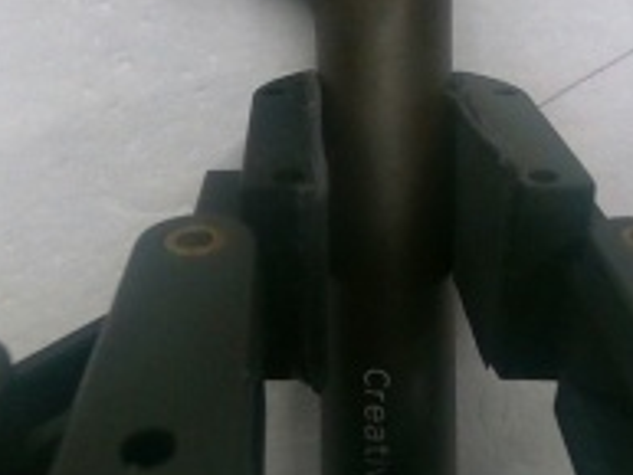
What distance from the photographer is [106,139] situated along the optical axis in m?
0.107

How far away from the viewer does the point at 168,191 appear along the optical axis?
108 millimetres

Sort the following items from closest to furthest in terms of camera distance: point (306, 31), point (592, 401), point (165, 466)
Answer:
point (165, 466), point (592, 401), point (306, 31)

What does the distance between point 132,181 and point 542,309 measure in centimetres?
6.2

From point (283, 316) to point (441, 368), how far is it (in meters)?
0.021

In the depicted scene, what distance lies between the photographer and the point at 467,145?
0.085m

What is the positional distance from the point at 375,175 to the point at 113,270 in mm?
46

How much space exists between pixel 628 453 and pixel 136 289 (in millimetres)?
50

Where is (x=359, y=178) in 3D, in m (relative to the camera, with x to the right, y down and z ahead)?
(0.005, -0.007, 0.085)

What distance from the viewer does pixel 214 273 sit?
7.3 centimetres

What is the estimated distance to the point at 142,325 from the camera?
0.216 ft

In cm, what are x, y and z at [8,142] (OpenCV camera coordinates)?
(-4.6, -1.4, 10.7)

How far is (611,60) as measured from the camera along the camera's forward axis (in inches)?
4.19

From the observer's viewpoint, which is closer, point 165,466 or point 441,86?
point 165,466

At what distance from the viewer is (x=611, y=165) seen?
0.108m

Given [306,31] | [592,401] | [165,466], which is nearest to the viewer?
[165,466]

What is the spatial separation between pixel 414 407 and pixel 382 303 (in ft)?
0.042

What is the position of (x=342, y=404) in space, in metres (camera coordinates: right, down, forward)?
(0.003, 0.019, 0.084)

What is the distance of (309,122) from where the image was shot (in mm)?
84

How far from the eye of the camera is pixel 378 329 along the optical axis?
0.084 meters

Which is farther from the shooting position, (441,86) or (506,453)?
(506,453)

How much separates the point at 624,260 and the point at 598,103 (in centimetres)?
4.2

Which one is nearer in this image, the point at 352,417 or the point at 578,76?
the point at 352,417
